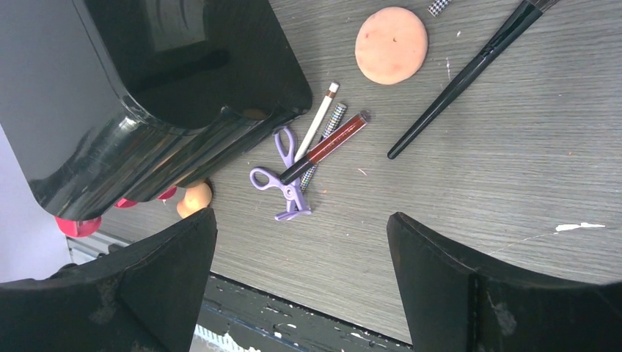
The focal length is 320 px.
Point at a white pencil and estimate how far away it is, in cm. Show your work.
Position in the image: (331, 92)
Edges: (297, 161), (336, 83)
Size in pixels = √((336 - 297)² + (161 - 83)²) = 87 px
True size ≈ 8.8 cm
Distance from the camera = focal length · true size / size in pixels = 320 · 8.8 / 87 = 32.4 cm
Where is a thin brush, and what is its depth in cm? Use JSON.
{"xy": [525, 16], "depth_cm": 20.9}
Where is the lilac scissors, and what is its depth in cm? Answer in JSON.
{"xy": [296, 204], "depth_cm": 34.2}
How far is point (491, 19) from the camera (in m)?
0.224
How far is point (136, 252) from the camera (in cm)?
9.2
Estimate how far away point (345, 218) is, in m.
0.327
